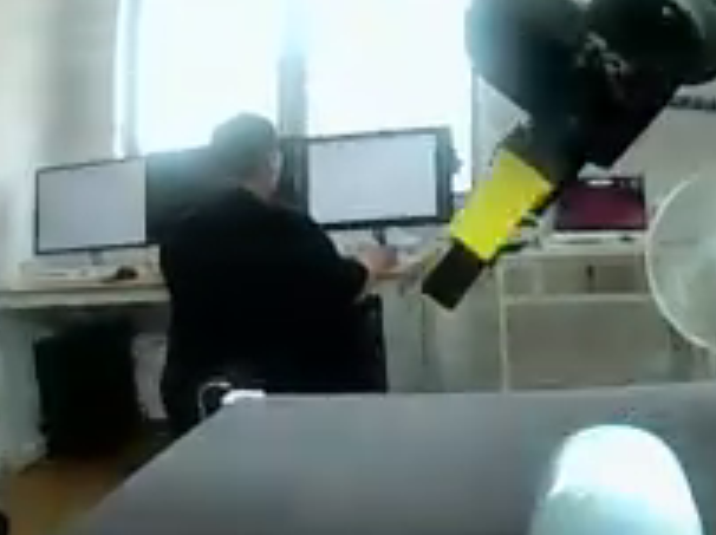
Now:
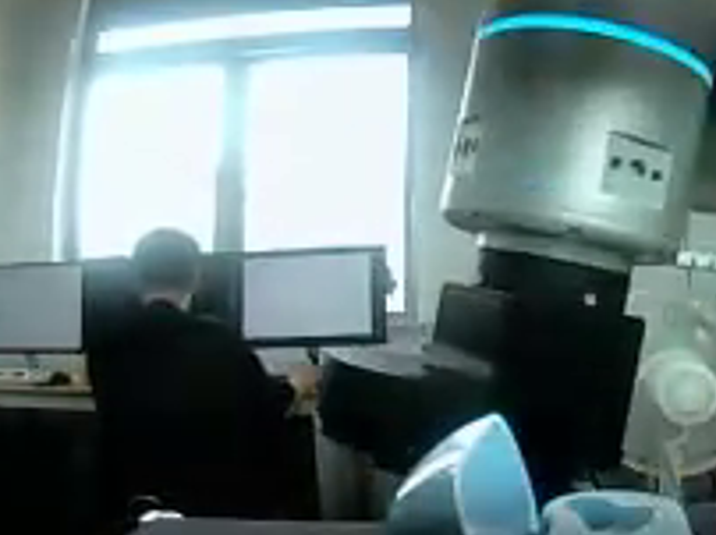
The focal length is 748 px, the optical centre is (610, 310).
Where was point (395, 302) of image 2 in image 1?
[461, 182]
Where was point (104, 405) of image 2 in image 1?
[176, 296]
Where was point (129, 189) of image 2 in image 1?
[190, 81]
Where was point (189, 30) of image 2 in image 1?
out of view
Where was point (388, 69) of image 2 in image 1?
out of view
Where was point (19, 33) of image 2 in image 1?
out of view
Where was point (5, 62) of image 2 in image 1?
out of view
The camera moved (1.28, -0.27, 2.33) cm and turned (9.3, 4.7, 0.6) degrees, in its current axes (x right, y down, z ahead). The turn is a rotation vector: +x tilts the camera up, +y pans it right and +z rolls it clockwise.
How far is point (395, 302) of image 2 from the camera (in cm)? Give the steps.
Same point in image 1: (461, 182)
Lens distortion: too large to triangulate
Estimated depth: about 278.4 cm
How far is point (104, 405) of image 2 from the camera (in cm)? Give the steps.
Same point in image 1: (176, 296)
Lens distortion: too large to triangulate
Estimated depth: about 143.6 cm
